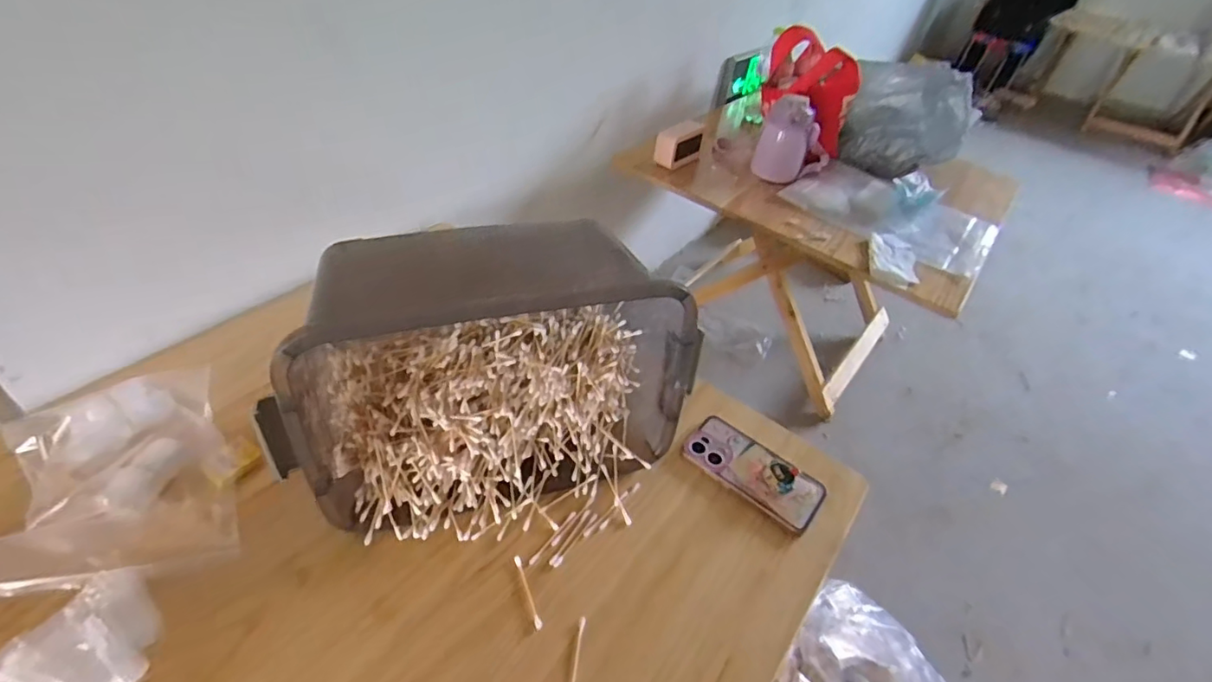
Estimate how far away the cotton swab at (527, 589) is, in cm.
54.0
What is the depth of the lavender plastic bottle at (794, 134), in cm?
128.2
